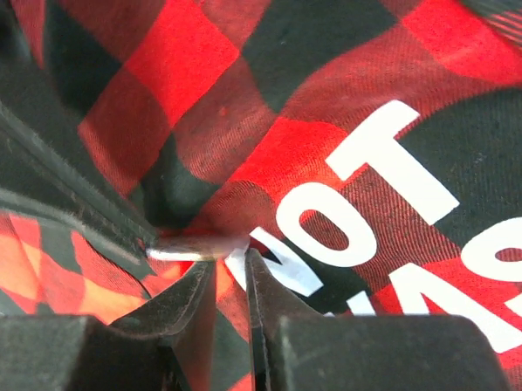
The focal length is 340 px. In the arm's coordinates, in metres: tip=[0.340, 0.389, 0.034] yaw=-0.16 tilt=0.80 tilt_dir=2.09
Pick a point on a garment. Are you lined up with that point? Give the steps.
Garment: at (344, 133)
Going straight down, the gripper lands at: (231, 256)
Error right in the image ≈ 0.046 m
Error up in the image ≈ 0.053 m
Image right, in the arm's axes = (cos(yaw), sin(yaw)) = (cos(-0.16), sin(-0.16)) = (0.987, -0.159)
Image up, in the arm's axes = (-sin(yaw), cos(yaw)) = (0.159, 0.987)
Move = error right · image right + error up · image up = 0.046 · (0.987, -0.159) + 0.053 · (0.159, 0.987) = (0.054, 0.045) m
Target = tip + move = (0.340, 0.389) + (0.054, 0.045) = (0.394, 0.434) m
Length of the move = √(0.054² + 0.045²) = 0.070 m
Lined up (within 0.02 m)? 0.070 ≥ 0.02, so no
